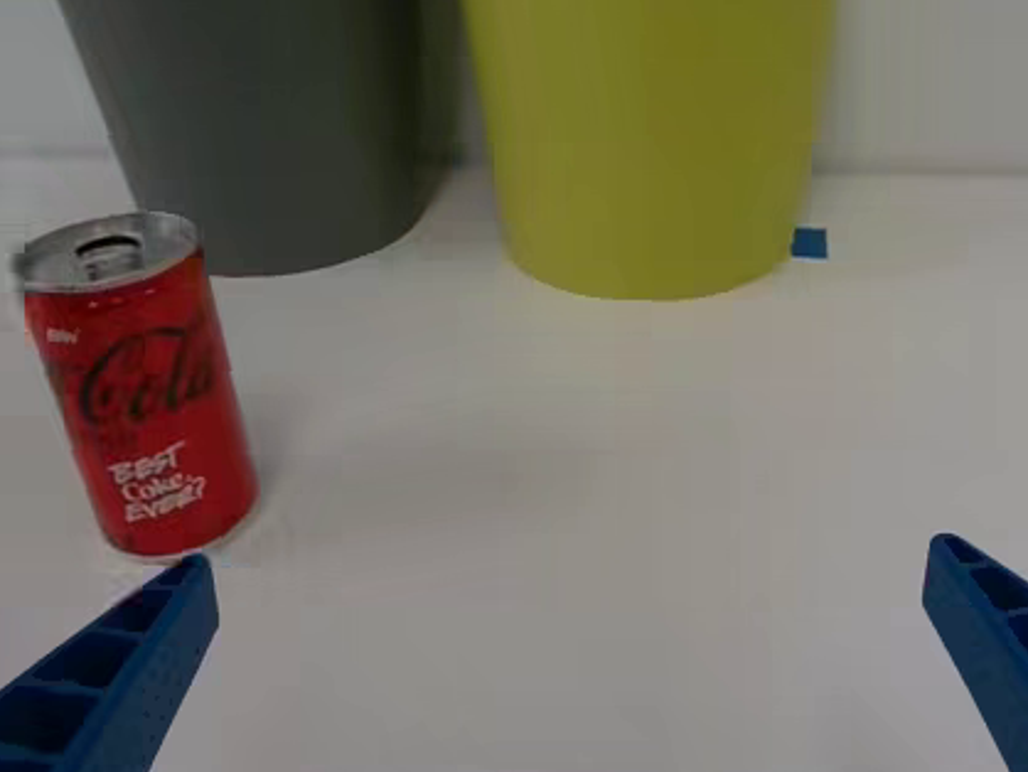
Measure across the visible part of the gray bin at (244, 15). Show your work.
Physical size ≈ 16.3 cm
Edge pixels: (74, 40), (416, 25)
Size in pixels = √((416 - 74)² + (40 - 25)²) = 342 px
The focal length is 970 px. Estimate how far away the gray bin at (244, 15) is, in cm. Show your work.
Depth = focal length · physical size / size in pixels = 970 · 16.3 / 342 = 46.2 cm
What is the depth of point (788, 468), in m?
0.348
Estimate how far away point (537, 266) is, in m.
0.482
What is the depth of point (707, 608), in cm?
29.0
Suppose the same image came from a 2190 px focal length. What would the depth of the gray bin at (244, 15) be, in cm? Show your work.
Depth = focal length · physical size / size in pixels = 2190 · 16.3 / 342 = 104.4 cm
